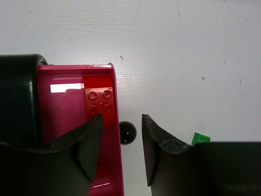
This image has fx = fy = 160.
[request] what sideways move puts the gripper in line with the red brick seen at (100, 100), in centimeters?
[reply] left by 2.4
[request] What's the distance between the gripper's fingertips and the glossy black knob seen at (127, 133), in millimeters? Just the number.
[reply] 47
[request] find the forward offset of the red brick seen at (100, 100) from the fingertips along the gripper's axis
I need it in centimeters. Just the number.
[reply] 2.7
